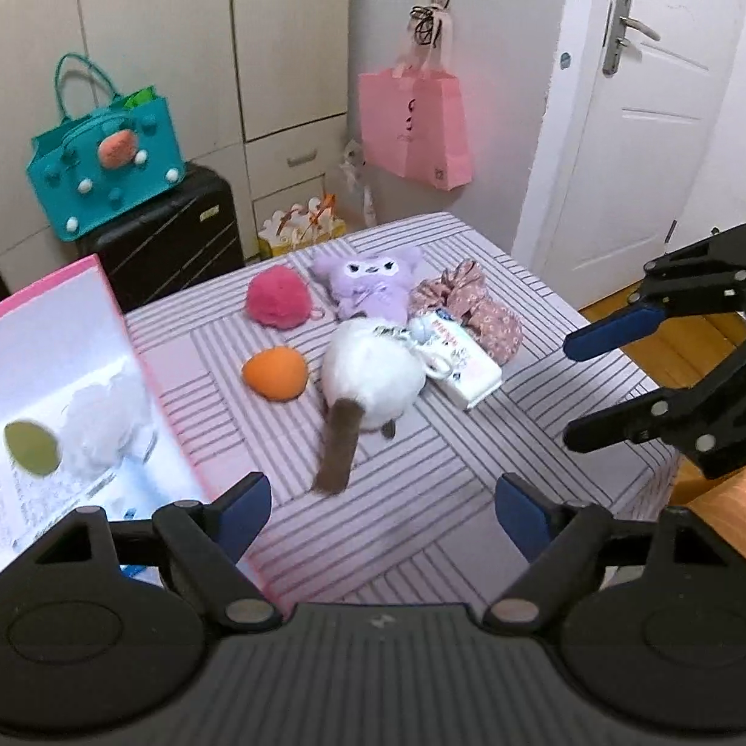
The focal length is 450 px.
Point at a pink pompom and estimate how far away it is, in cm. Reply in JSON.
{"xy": [276, 298], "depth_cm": 37.4}
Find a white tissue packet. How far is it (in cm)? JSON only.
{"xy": [459, 358], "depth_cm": 34.9}
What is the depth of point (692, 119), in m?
0.969
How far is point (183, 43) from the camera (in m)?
0.740
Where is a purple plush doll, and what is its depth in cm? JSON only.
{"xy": [367, 282], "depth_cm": 39.2}
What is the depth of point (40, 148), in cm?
61.3
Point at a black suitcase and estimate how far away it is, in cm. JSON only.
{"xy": [167, 237], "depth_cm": 82.9}
